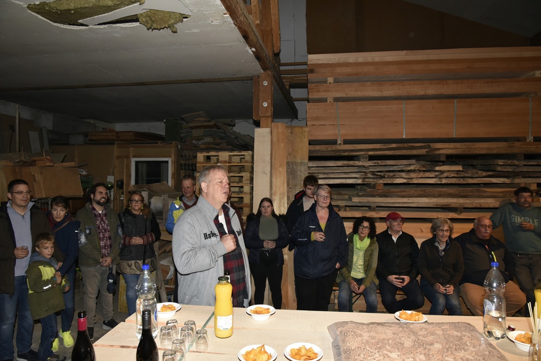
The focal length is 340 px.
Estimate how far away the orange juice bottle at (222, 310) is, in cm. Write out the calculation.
Edges: (223, 276), (223, 338)
Physical size ≈ 39.6 cm
Size in the image = 338 - 276 = 62 px
Distance from the camera = focal length × physical size / size in the image = 340 × 39.6 / 62 = 217.2 cm
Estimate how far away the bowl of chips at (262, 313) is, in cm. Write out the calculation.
Edges: (246, 311), (275, 311)
Physical size ≈ 22.1 cm
Size in the image = 275 - 246 = 29 px
Distance from the camera = focal length × physical size / size in the image = 340 × 22.1 / 29 = 259.1 cm
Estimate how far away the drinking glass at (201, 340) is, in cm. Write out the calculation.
Edges: (201, 329), (201, 352)
Physical size ≈ 13.9 cm
Size in the image = 352 - 329 = 23 px
Distance from the camera = focal length × physical size / size in the image = 340 × 13.9 / 23 = 205.5 cm
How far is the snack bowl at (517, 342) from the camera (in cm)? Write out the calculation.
Edges: (506, 333), (531, 333)
Physical size ≈ 15.3 cm
Size in the image = 531 - 506 = 25 px
Distance from the camera = focal length × physical size / size in the image = 340 × 15.3 / 25 = 208.1 cm
